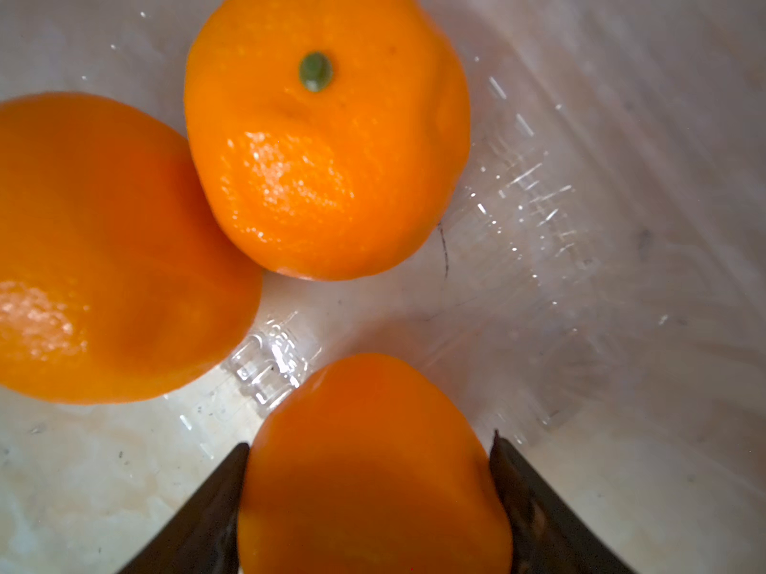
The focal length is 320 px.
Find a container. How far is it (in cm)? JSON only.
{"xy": [603, 305], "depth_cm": 12.0}
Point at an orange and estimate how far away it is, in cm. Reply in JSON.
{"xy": [329, 172], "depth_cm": 7.0}
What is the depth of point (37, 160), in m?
0.07
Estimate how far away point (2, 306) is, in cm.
6.3
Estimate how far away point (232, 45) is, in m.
0.07
